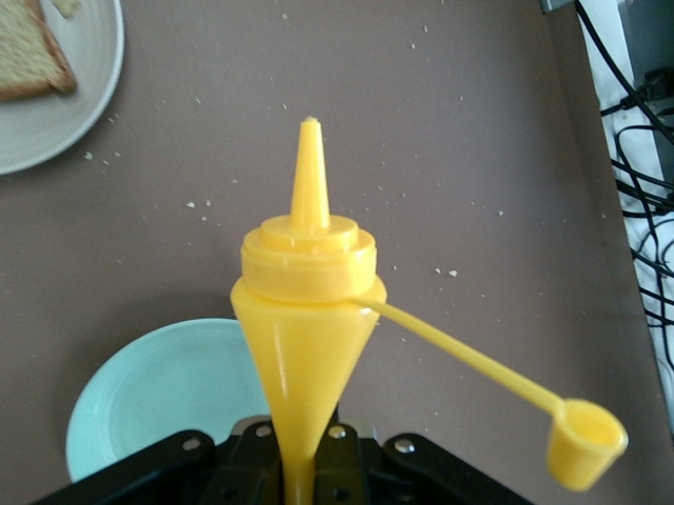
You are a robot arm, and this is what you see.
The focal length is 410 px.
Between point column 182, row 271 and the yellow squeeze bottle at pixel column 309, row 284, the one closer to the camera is the yellow squeeze bottle at pixel column 309, row 284.
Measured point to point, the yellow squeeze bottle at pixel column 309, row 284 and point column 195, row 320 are 233mm apart.
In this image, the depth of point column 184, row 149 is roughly 311mm.
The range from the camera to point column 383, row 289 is 116mm.
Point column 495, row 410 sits 454mm from the camera.
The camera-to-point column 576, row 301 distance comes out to 463mm.
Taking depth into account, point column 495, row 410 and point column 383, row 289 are 409mm apart.
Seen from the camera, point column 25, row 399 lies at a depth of 305mm.
